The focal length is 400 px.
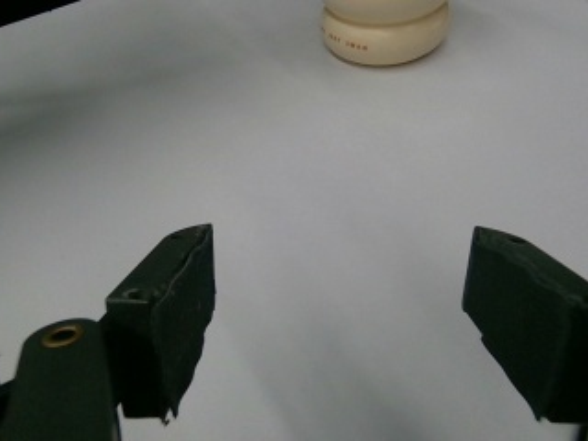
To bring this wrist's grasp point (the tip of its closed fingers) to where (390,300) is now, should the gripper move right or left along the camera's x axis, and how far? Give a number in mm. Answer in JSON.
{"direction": "right", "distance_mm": 35}

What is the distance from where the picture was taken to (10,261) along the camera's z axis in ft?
0.778

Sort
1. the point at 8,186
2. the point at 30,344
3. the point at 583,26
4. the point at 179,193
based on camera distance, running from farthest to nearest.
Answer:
the point at 583,26
the point at 8,186
the point at 179,193
the point at 30,344

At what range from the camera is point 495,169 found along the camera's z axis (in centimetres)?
23.0

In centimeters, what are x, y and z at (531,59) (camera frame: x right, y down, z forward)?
(17.6, -11.9, 29.1)

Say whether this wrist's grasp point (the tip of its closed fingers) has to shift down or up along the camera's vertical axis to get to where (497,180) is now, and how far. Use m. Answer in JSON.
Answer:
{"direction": "up", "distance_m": 0.029}

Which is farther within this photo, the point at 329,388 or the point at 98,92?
the point at 98,92

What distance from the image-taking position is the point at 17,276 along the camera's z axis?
230 millimetres

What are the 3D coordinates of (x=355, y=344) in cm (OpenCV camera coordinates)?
(2.8, 5.5, 17.8)

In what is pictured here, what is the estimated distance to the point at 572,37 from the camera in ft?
0.993

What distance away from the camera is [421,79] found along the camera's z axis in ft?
0.960

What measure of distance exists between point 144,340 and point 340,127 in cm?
22.7

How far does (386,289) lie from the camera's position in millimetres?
192

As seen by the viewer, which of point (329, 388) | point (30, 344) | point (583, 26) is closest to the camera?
point (30, 344)

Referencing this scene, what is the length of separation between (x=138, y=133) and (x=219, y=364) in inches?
7.65

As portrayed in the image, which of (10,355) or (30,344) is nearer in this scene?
(30,344)

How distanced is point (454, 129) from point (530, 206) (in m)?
0.072

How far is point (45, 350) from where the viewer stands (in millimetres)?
64

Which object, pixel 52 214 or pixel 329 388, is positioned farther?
pixel 52 214

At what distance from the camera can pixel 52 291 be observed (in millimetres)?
220

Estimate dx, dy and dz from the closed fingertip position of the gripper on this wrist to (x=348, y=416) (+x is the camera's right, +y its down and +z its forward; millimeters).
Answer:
(11, 73, 48)

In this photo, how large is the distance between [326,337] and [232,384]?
46 millimetres

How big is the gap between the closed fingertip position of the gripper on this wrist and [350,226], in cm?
10.8

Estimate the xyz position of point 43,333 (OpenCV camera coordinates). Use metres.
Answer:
(-0.042, 0.019, 0.068)

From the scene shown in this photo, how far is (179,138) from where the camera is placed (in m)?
0.289

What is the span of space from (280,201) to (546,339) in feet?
0.583

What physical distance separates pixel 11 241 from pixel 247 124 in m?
0.168
